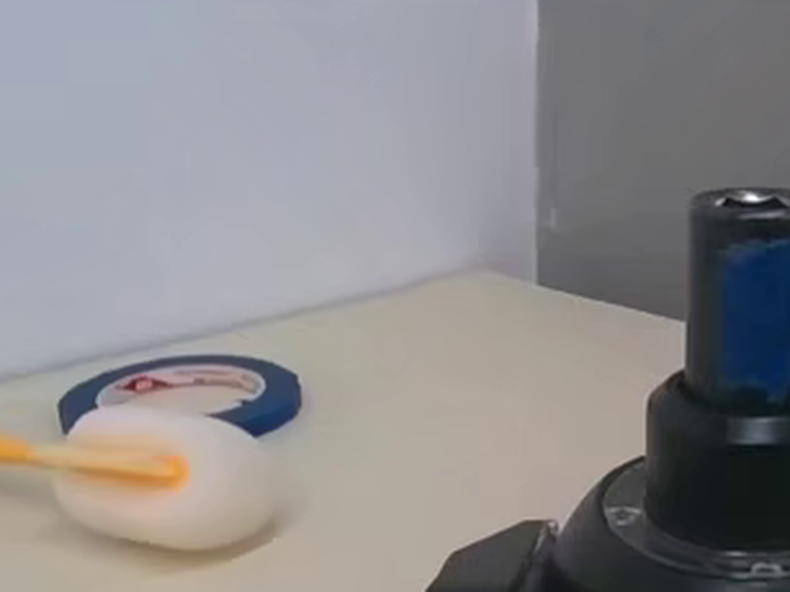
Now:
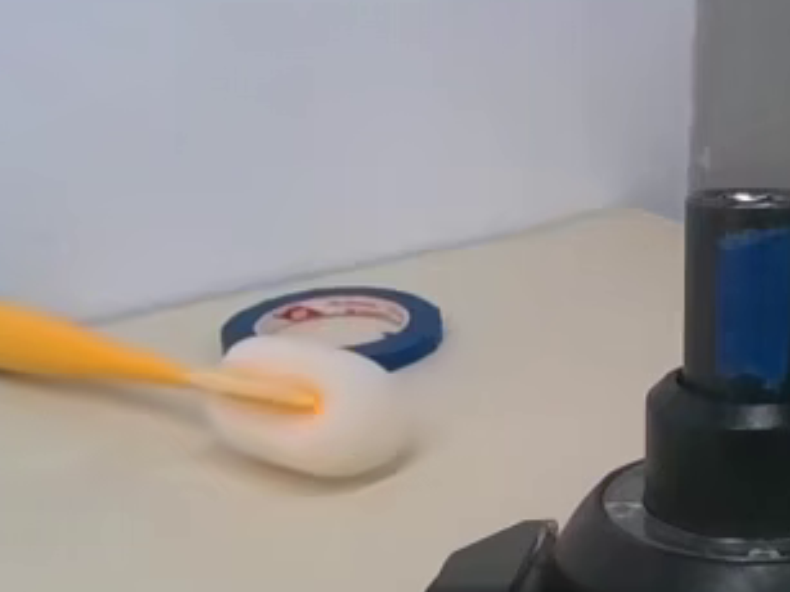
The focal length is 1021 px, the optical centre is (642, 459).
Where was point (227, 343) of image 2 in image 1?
[69, 417]
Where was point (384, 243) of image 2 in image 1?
[230, 310]
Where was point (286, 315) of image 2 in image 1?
[130, 386]
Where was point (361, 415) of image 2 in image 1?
[231, 483]
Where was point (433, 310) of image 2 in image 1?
[290, 376]
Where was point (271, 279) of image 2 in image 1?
[109, 350]
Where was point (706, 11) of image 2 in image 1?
[548, 78]
